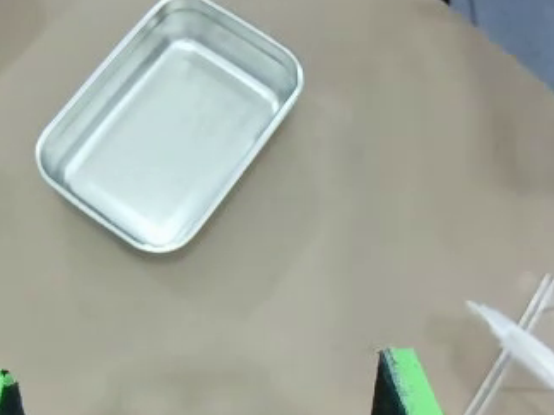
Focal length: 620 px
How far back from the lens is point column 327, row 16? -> ~0.528 m
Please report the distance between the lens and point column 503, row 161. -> ~0.518 m
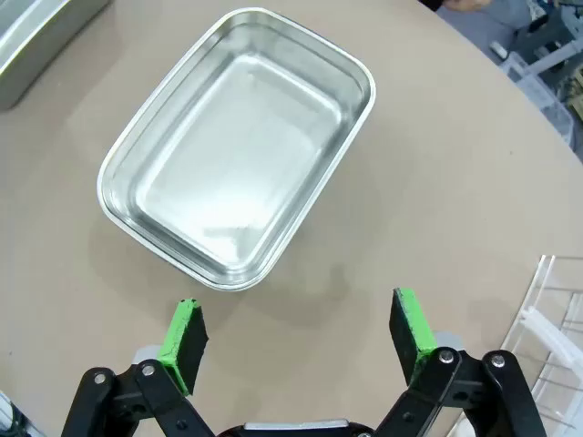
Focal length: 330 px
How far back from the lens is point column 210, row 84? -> ~0.252 m
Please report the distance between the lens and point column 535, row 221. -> ~0.290 m
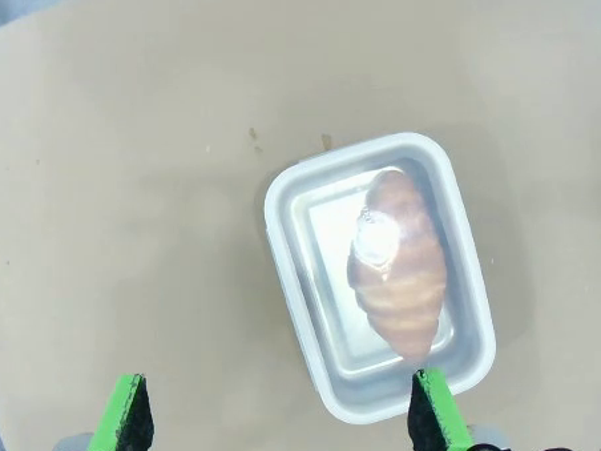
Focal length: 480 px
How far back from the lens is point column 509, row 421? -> ~0.388 m
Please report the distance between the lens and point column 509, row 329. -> ~0.385 m
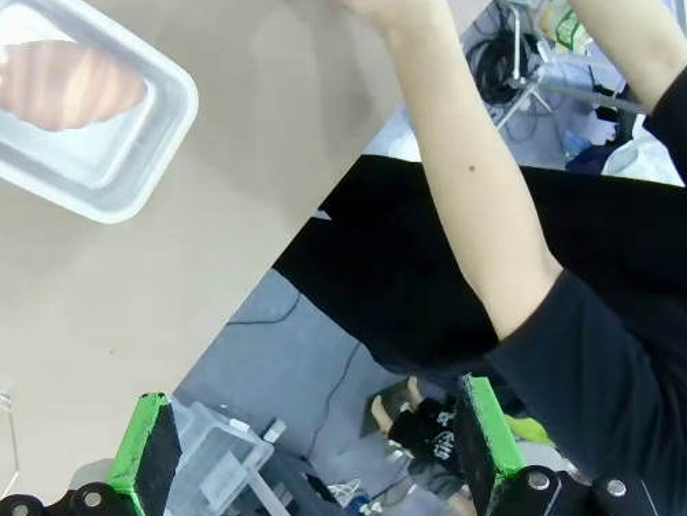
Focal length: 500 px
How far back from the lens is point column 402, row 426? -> ~2.424 m
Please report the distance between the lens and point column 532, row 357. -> ~0.378 m
